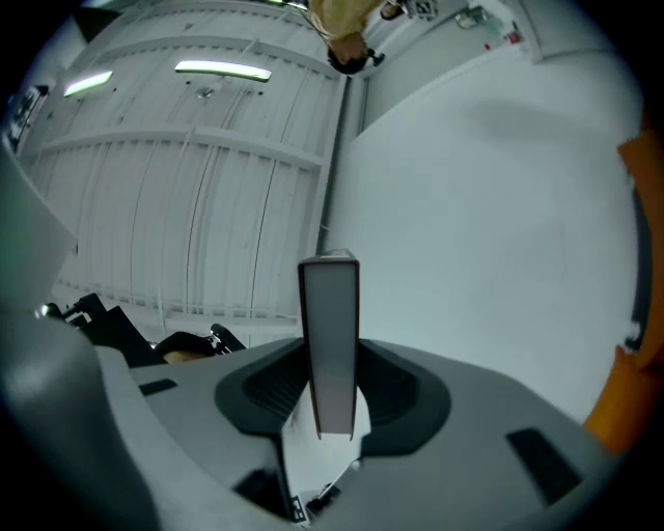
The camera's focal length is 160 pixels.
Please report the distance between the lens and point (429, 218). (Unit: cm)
That's 63.1 cm.
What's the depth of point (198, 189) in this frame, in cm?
About 113.9 cm.
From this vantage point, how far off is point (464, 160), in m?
It's roughly 0.483 m from the lens.
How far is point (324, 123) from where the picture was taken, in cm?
Point (324, 123) sits about 159.1 cm away.
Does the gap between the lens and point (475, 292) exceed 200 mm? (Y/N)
Y
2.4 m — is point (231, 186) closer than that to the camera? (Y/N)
Y
